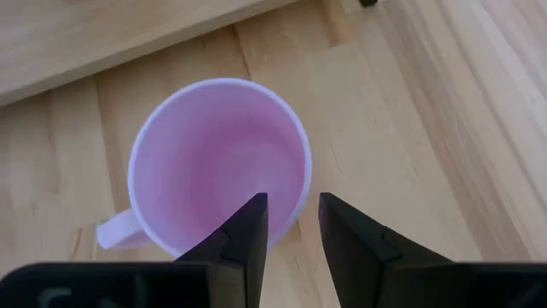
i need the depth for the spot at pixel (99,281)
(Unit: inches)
1.4 inches
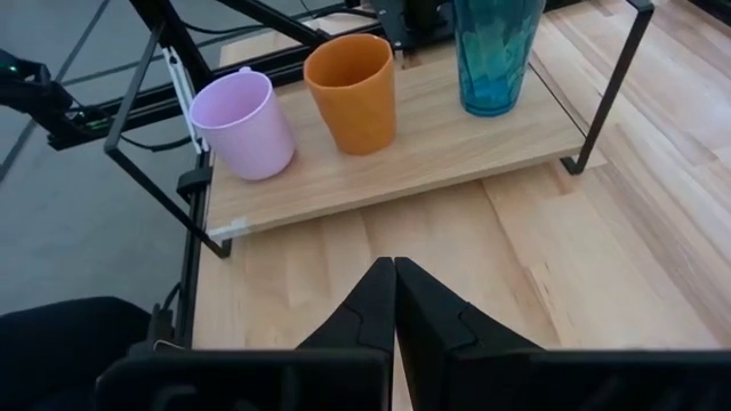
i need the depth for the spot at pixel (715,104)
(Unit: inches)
16.4 inches
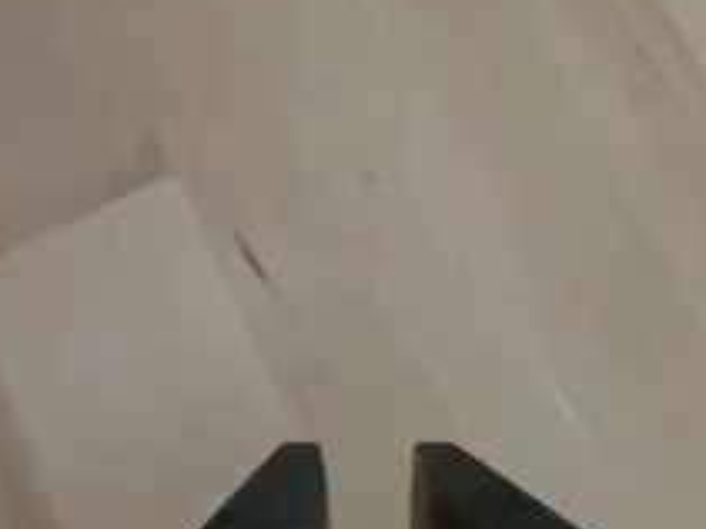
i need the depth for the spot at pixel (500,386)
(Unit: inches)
7.2 inches
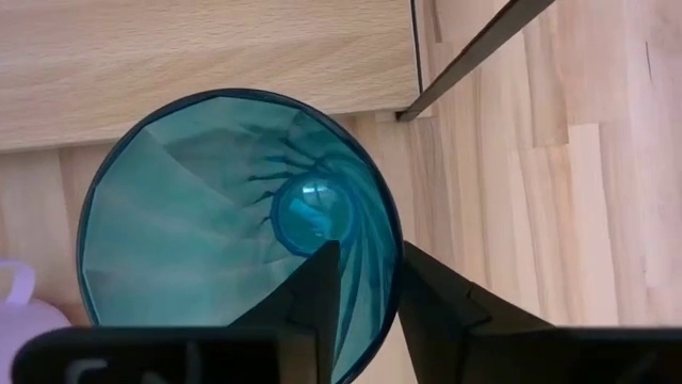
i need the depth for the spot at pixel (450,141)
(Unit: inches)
9.9 inches
